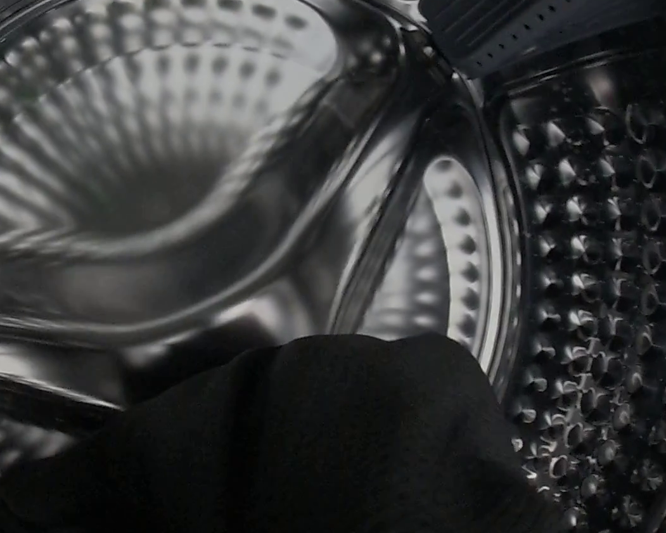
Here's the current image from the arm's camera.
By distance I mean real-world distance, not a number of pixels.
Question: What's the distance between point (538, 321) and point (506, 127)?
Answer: They're about 0.155 metres apart.

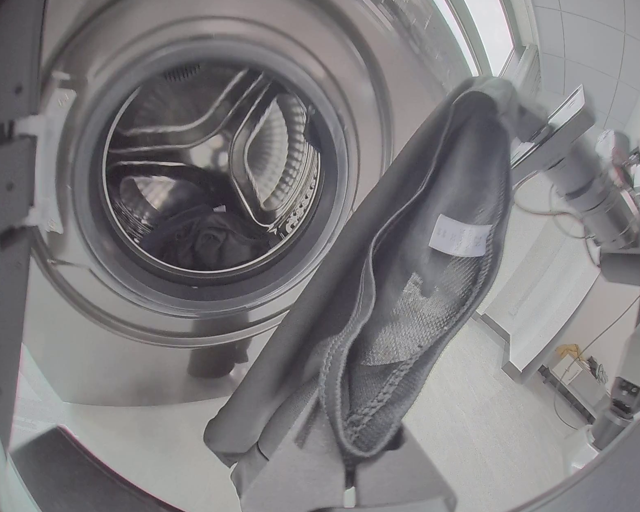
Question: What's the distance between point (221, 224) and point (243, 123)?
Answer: They're about 0.234 metres apart.

